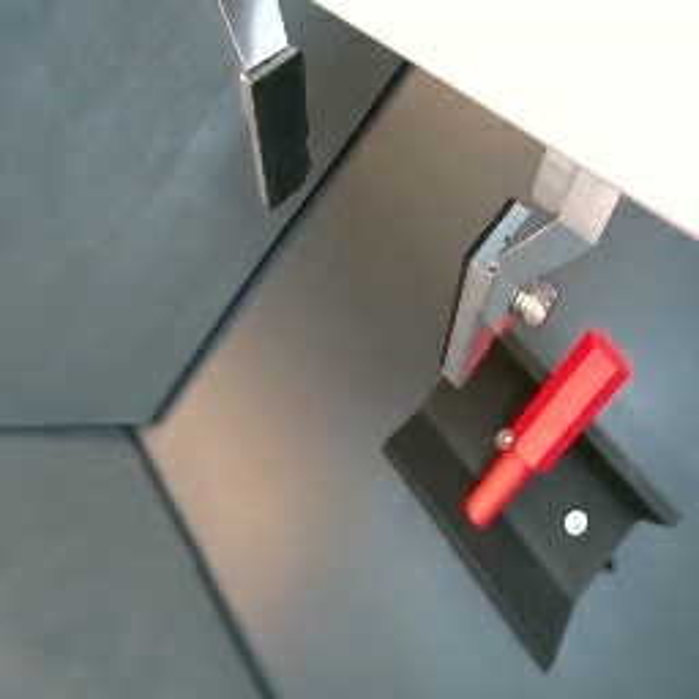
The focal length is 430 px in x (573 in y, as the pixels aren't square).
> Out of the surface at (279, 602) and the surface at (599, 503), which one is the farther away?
The surface at (279, 602)
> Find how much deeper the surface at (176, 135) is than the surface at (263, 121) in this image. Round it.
15cm
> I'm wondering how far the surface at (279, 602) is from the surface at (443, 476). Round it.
13cm
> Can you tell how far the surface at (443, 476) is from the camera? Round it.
25cm
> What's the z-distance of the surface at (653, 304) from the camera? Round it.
25cm
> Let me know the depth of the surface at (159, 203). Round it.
30cm
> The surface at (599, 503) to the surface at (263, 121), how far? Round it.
24cm
